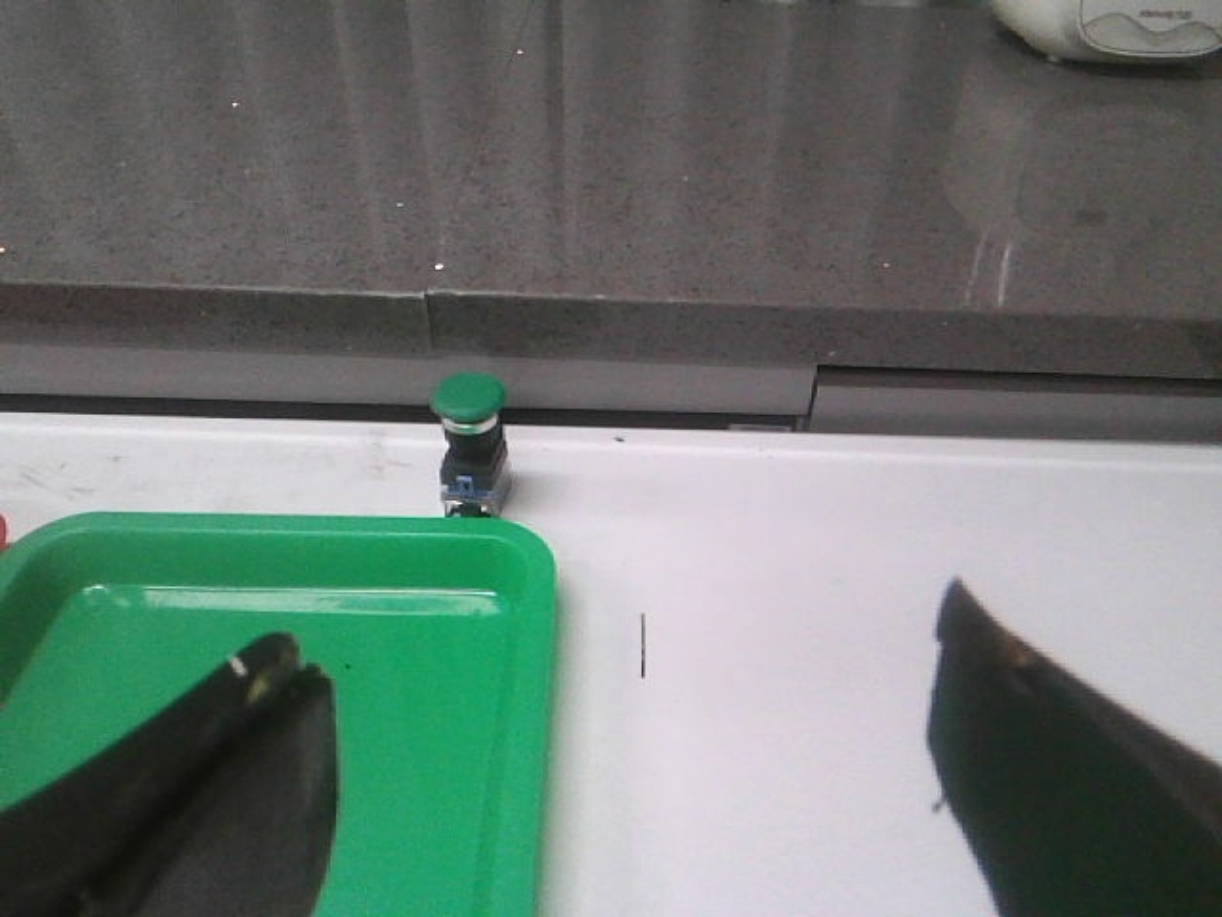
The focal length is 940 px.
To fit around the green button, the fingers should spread 0.036 m.
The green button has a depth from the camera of 0.481 m.
